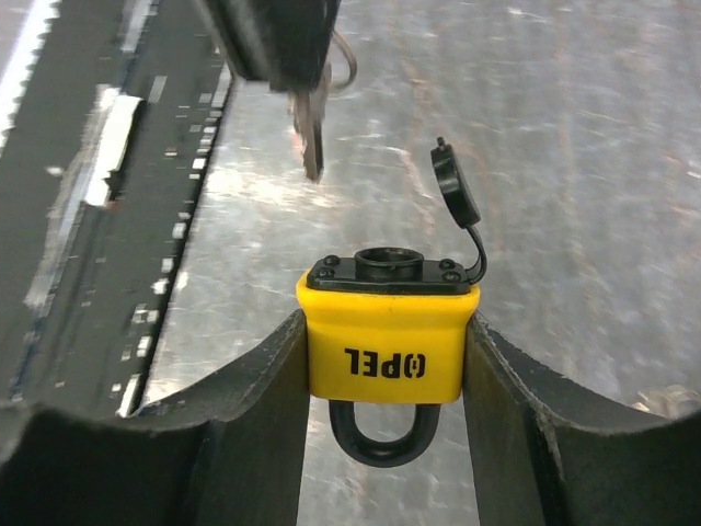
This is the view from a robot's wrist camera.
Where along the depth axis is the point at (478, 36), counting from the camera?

I'd estimate 29.4 centimetres.

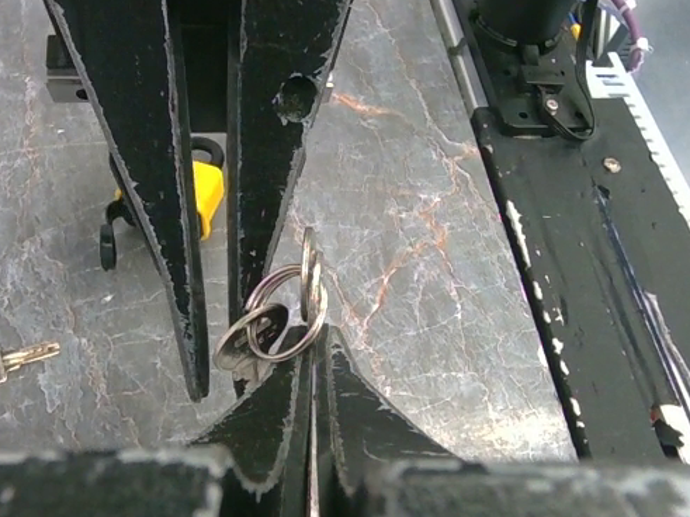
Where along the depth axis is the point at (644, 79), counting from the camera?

I'd estimate 45.1 centimetres.

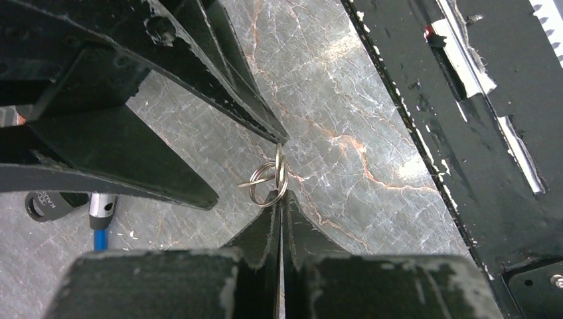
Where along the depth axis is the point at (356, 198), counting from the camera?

I'd estimate 27.7 centimetres.

